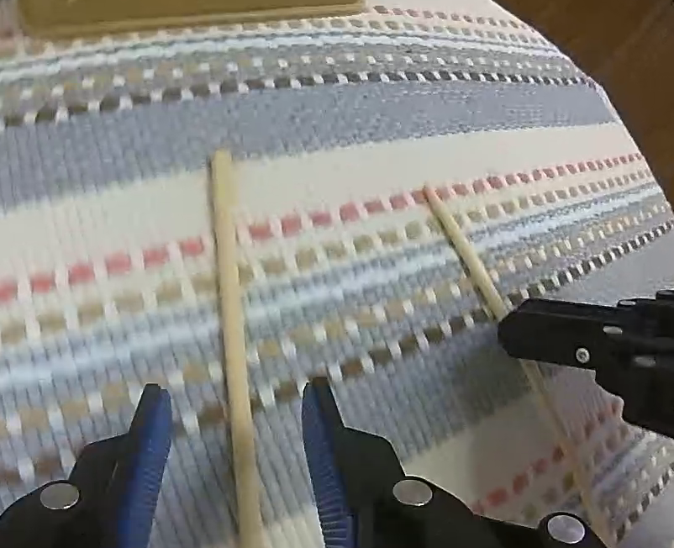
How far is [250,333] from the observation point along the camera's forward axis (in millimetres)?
169

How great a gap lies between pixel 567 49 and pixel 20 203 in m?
0.89

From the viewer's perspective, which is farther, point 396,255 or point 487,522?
point 396,255

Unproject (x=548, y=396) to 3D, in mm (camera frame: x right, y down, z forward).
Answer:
(95, 53, 212)

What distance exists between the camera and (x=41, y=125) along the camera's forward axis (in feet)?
0.55

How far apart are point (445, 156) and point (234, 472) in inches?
6.90

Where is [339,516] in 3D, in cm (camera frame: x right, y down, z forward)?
(0.2, 4.2, 8.4)

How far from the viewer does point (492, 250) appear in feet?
0.76

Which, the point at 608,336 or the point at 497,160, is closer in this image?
the point at 608,336

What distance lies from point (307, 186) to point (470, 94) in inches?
5.36

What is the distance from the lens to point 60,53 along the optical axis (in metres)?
0.18

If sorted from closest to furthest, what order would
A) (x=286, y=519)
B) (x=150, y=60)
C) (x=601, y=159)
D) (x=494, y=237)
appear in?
(x=286, y=519) < (x=150, y=60) < (x=494, y=237) < (x=601, y=159)

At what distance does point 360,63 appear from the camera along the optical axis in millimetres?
252

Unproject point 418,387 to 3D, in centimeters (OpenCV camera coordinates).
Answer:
(3.1, 4.1, 18.7)

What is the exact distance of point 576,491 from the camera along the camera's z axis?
0.654 feet

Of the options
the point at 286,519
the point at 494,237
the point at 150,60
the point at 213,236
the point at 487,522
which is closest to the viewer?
the point at 487,522

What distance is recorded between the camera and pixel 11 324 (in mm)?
137

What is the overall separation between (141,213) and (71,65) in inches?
3.19

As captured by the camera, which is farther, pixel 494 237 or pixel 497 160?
pixel 497 160

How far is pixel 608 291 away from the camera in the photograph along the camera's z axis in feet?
0.86

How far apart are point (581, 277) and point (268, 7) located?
21.2 centimetres

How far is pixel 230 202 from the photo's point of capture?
186mm

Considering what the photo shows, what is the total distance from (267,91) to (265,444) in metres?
0.15
